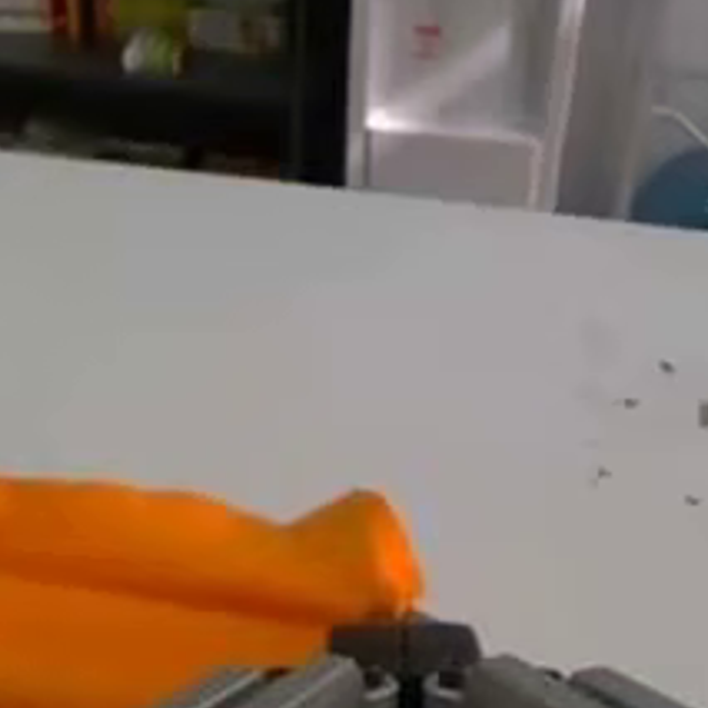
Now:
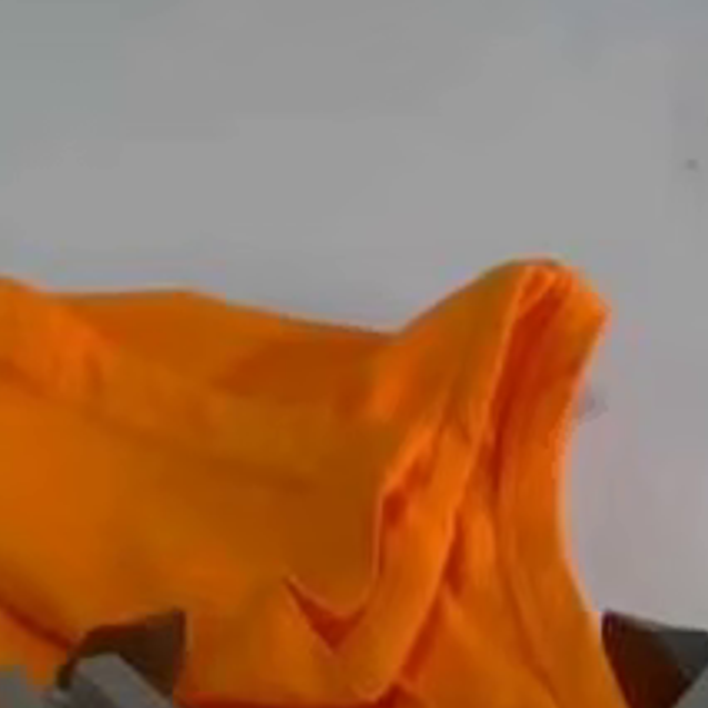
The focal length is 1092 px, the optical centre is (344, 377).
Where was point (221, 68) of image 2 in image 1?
[41, 403]
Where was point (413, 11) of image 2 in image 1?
[276, 296]
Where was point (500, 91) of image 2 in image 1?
[373, 394]
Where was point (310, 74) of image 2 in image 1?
[149, 398]
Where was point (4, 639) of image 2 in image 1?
out of view
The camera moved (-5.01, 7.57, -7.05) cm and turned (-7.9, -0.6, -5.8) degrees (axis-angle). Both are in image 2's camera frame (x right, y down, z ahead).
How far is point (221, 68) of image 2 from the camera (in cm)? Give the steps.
Same point in image 1: (41, 403)
Lens distortion: small
With the camera's turn undone = (41, 403) rotated by (7.9, 0.6, 5.8) degrees = (57, 222)
Shift in x = 57 − 221 = -164 px
Pixels from centre = 57 − 344 = -287 px
Depth = (focal length × move right − pixels from centre × move ahead) / shift = (1092 × (-5.01) − (-287) × (-7.05)) / (-164) = (-5470.92 − 2023.35) / (-164) = -7494.27 / (-164) = 45.7 cm
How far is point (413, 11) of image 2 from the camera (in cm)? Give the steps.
Same point in image 1: (276, 296)
Lens distortion: small
With the camera's turn undone = (276, 296) rotated by (7.9, 0.6, 5.8) degrees = (303, 136)
Shift in y = 136 − 11 = 125 px
Pixels from centre = 136 − 377 = -241 px
Depth = (focal length × move down − pixels from centre × move ahead) / shift = (1092 × 7.57 − (-241) × (-7.05)) / 125 = (8266.44 − 1699.05) / 125 = 6567.39 / 125 = 52.5 cm
